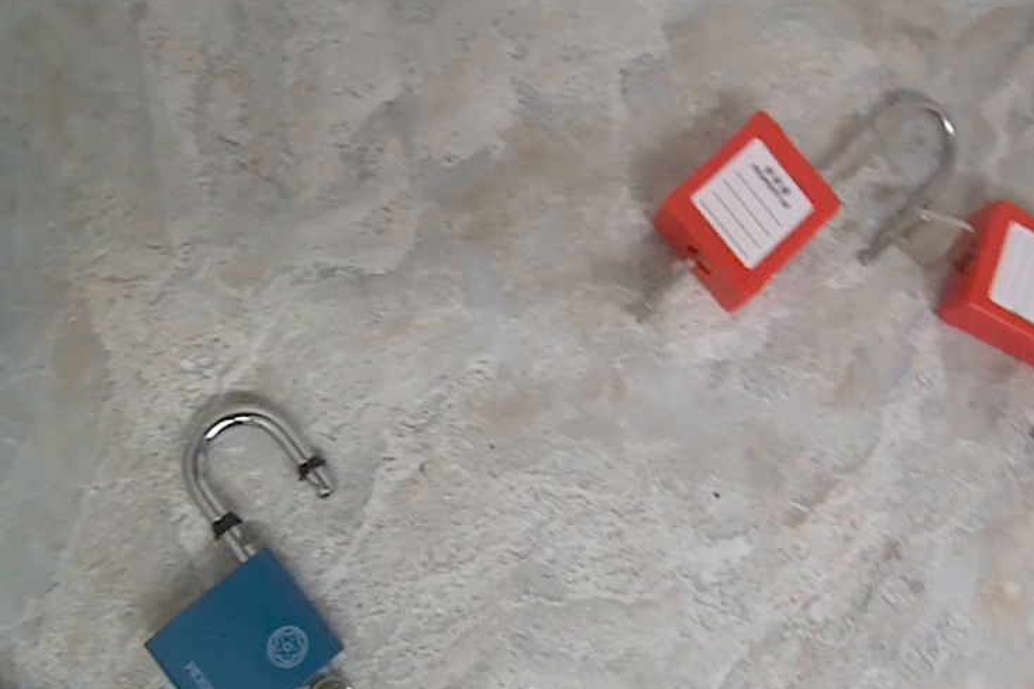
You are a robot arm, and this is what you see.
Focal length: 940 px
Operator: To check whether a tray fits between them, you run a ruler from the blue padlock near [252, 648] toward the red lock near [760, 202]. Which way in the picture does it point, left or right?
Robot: right
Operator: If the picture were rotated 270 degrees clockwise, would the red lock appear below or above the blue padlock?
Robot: above
